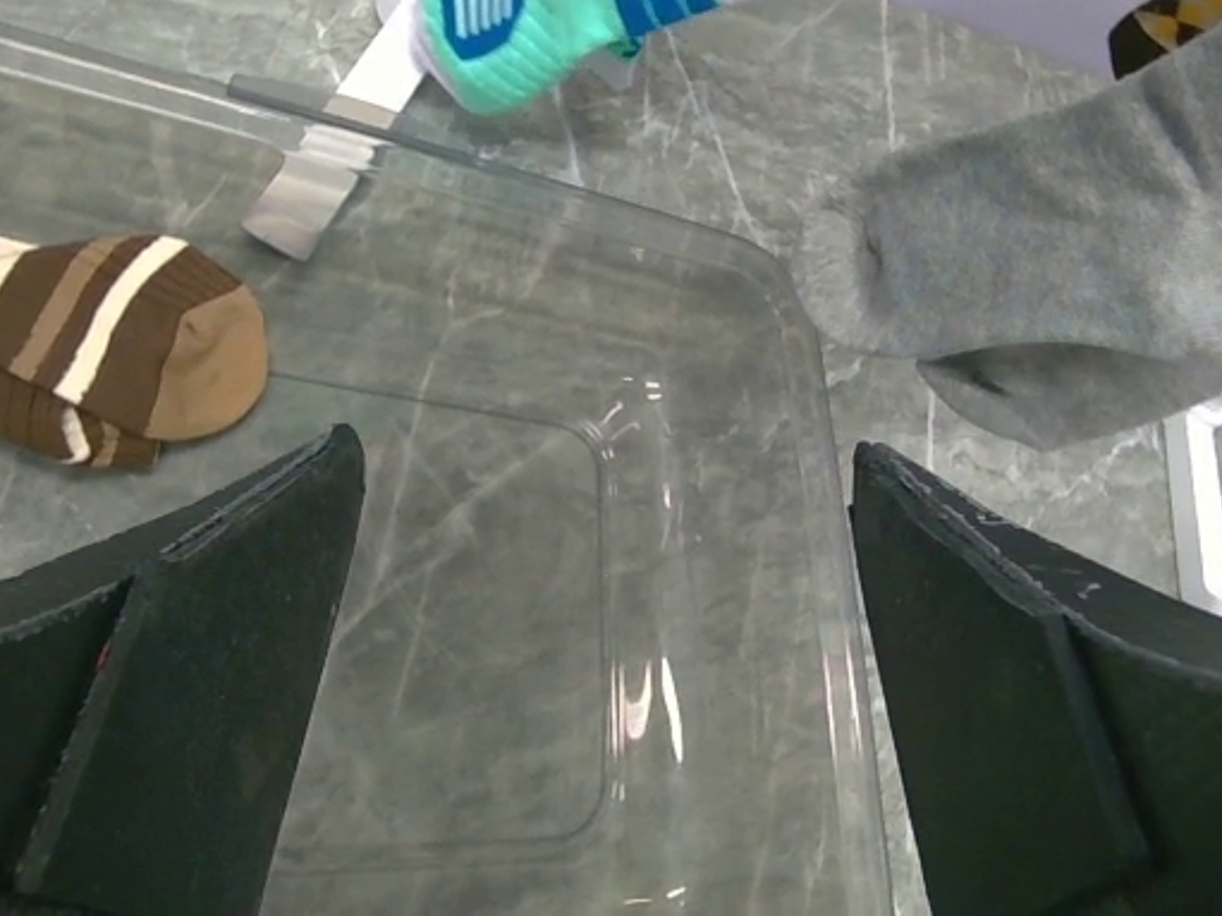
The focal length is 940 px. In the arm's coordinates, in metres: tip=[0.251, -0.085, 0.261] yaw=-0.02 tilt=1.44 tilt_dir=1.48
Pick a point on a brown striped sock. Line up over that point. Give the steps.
Brown striped sock: at (72, 343)
Where the gripper would land: (291, 703)
Gap right in the picture: about -0.103 m
Gap up in the picture: about 0.107 m
Picture right, in the arm's axes = (cos(yaw), sin(yaw)) = (cos(-0.02), sin(-0.02)) = (1.000, -0.020)
Picture up, in the arm's axes = (-sin(yaw), cos(yaw)) = (0.020, 1.000)
Move = gap right * picture right + gap up * picture up = -0.103 * (1.000, -0.020) + 0.107 * (0.020, 1.000) = (-0.101, 0.109) m
New position = tip + move = (0.251, -0.085) + (-0.101, 0.109) = (0.150, 0.024) m
Length of the move = sqrt((-0.101)^2 + 0.109^2) = 0.149 m
Lined up to begin with (within 0.02 m)? 0.149 >= 0.02, so no
